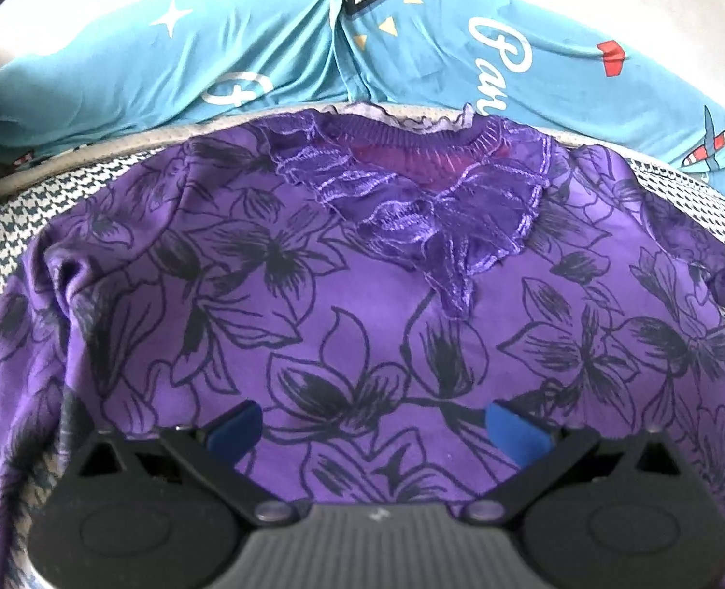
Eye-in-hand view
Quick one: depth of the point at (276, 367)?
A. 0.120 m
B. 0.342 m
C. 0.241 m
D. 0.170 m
D. 0.170 m
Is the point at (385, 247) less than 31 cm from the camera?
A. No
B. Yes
B. Yes
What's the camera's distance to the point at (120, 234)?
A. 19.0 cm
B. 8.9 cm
A. 19.0 cm
